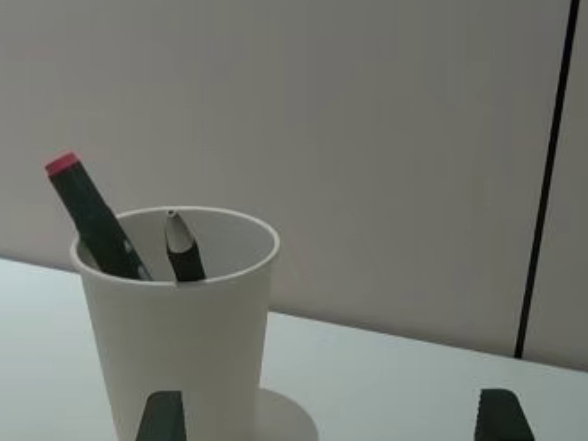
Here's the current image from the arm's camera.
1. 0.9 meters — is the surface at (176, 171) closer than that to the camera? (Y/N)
Y.
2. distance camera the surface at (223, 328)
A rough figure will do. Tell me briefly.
About 0.28 meters from the camera.
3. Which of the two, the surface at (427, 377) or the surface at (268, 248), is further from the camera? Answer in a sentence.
It's the surface at (427, 377).
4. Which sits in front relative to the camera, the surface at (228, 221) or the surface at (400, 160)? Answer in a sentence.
It's the surface at (228, 221).
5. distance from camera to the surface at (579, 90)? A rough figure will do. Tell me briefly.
0.38 meters.
